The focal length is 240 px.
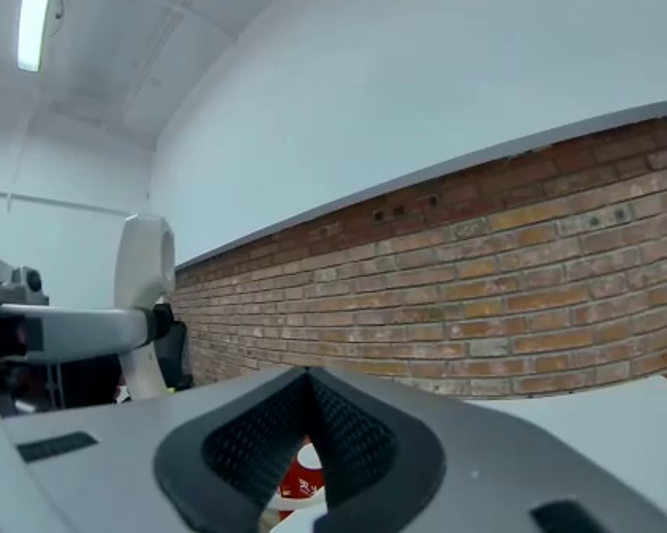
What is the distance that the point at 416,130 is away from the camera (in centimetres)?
60.7

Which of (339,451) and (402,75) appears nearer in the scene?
(339,451)

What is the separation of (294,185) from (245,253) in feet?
1.839

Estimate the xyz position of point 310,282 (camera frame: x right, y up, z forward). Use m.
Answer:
(-0.095, -0.066, 0.987)

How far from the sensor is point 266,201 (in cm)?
95.5

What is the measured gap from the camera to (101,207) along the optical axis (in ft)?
5.714

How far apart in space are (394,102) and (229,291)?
1243mm

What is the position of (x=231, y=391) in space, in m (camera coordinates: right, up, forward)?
(-0.039, -0.049, 0.082)

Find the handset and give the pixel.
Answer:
(143, 274)

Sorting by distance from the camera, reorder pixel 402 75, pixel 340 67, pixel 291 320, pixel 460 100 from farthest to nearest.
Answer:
pixel 291 320
pixel 340 67
pixel 402 75
pixel 460 100

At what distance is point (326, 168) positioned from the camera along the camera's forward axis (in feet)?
2.573

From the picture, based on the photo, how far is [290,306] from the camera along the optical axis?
104.5 centimetres

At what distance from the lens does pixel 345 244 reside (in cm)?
89.7

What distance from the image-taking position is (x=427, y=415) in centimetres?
7.0

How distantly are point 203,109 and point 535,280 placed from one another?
215.3cm

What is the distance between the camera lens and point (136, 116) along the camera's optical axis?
1763mm

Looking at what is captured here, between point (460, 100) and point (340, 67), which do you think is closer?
point (460, 100)

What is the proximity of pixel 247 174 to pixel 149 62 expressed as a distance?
1.712 meters
